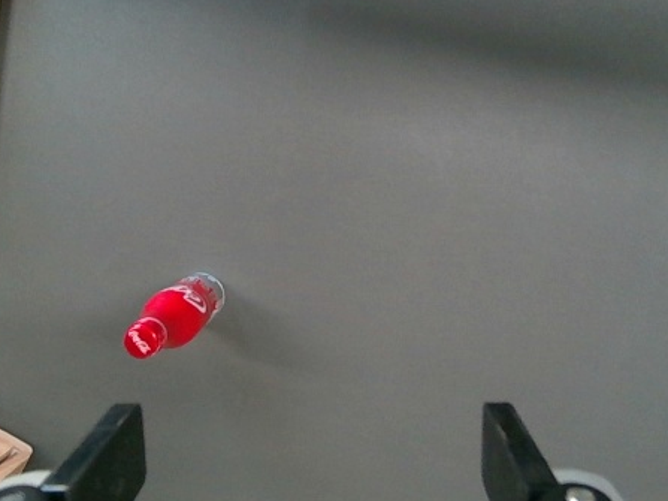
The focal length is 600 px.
[request] i need the depth for pixel column 520, row 62
[reply] about 61.2 cm
[request] Give me the range from the camera to pixel column 168, row 295.
[reply] about 56.5 cm
[request] Guess how far pixel column 278, row 120 is from the lens.
[reply] about 62.9 cm
[request] How far is it from pixel column 278, row 120 over to pixel column 520, row 62?
[reply] about 26.4 cm
[request] Report the depth value at pixel column 323, row 93.
[reply] about 62.3 cm
